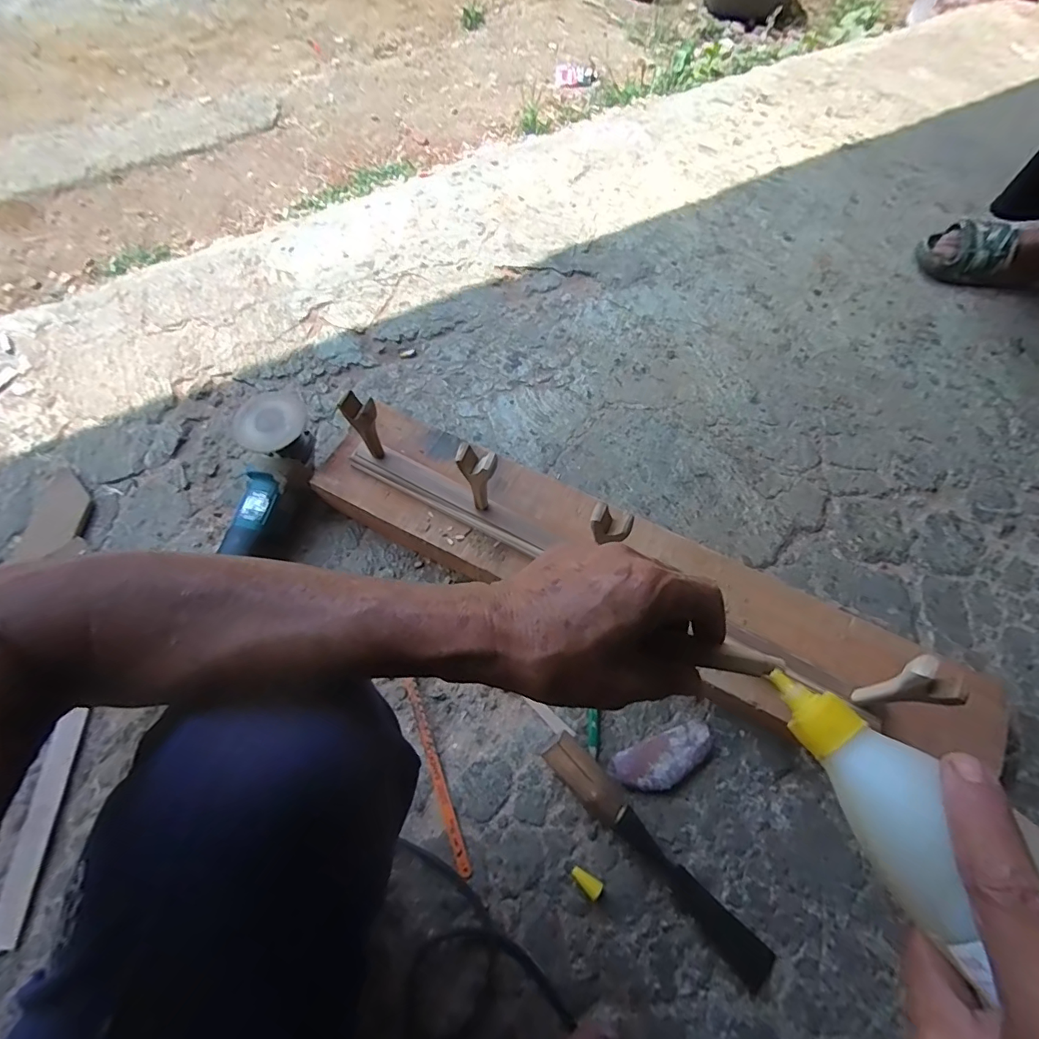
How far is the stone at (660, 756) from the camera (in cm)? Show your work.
Endpoints: (614, 778), (711, 734)
Physical span ≈ 12.0 cm
Span in pixels = √((711 − 614)² + (778 − 734)²) = 107 px
Focal length ≈ 490 px
Distance from the camera = focal length × physical span ÷ span in pixels = 490 × 12.0 ÷ 107 = 55.0 cm
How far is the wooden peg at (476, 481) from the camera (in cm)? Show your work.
Endpoints: (463, 442), (483, 511)
Physical span ≈ 7.9 cm
Span in pixels = √((483 − 463)² + (511 − 442)²) = 72 px
Distance from the camera = focal length × physical span ÷ span in pixels = 490 × 7.9 ÷ 72 = 53.8 cm
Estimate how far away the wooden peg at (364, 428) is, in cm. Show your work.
Endpoints: (342, 398), (384, 457)
Physical span ≈ 8.5 cm
Span in pixels = √((384 − 342)² + (457 − 398)²) = 72 px
Distance from the camera = focal length × physical span ÷ span in pixels = 490 × 8.5 ÷ 72 = 57.8 cm
